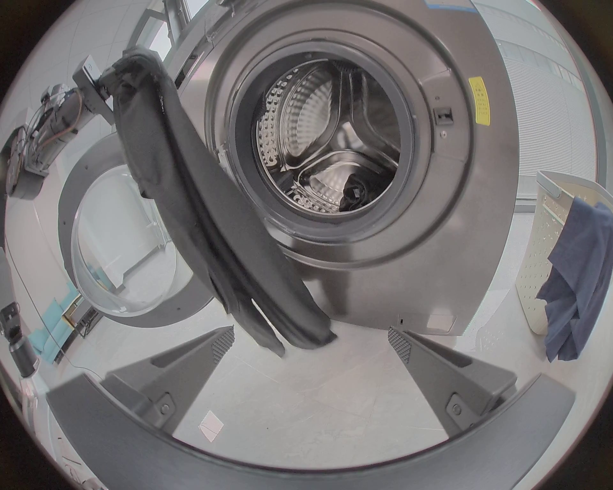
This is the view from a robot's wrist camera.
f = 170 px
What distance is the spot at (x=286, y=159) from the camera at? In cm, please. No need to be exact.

56

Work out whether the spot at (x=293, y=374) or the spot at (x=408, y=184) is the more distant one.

spot at (x=293, y=374)

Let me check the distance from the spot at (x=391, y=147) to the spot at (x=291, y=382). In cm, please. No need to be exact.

68

